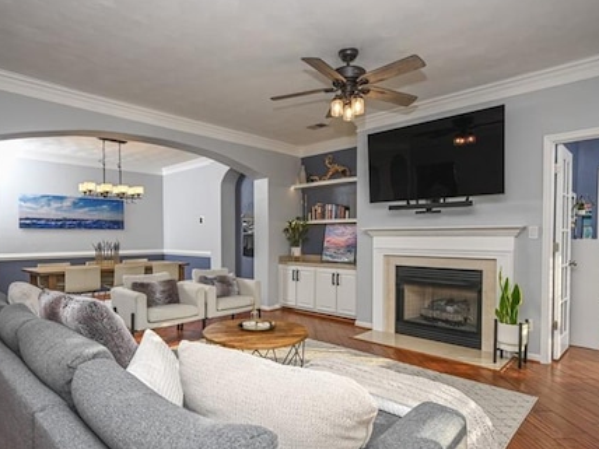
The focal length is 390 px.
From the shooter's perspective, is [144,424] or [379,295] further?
[379,295]

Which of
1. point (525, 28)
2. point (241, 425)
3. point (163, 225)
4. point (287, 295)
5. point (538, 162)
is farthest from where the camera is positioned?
point (163, 225)

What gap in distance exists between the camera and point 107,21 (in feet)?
8.69

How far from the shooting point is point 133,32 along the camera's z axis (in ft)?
9.21

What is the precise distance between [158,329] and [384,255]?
2.97 meters

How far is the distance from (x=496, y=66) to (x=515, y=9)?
974 millimetres

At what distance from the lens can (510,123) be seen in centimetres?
403

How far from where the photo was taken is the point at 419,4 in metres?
2.61

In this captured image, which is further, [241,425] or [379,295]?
[379,295]

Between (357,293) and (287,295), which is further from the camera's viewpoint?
(287,295)

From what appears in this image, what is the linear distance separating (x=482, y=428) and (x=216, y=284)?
3.57m

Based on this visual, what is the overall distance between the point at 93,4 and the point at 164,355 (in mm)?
2350

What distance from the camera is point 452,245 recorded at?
4254 mm

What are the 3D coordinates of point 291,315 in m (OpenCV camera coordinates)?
(-0.13, 1.39, 5.77)

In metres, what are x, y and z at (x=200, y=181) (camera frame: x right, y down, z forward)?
(-2.03, -0.87, 7.78)

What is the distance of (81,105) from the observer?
390cm

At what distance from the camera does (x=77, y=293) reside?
537 centimetres

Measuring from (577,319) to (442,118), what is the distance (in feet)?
8.53

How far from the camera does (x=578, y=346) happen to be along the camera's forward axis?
4284mm

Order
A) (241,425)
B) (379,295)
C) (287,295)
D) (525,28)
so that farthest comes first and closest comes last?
(287,295) > (379,295) > (525,28) > (241,425)

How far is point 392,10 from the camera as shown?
266 cm

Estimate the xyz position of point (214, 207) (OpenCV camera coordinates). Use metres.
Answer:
(-1.66, -0.31, 7.40)

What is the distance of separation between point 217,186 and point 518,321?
5357mm
